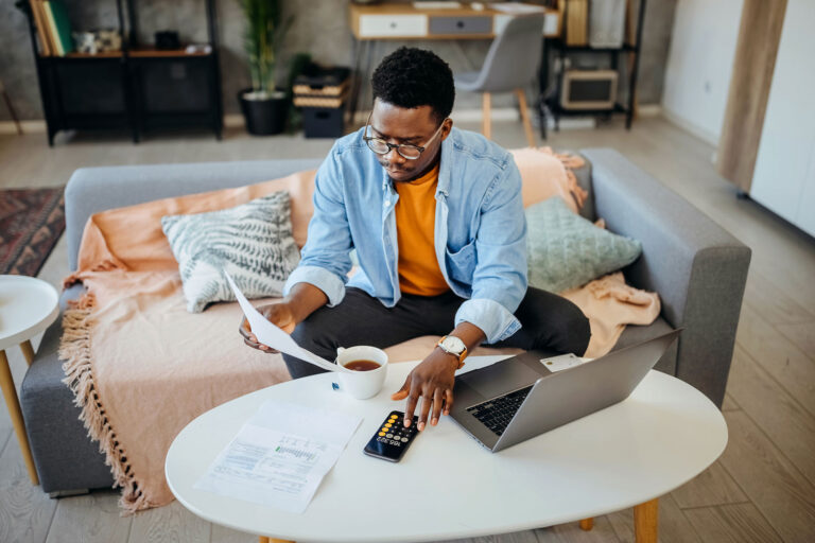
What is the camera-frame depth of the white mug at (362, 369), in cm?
134.8
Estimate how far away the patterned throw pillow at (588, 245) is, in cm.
210.5
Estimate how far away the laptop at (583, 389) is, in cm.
125.3
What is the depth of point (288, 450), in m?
1.21
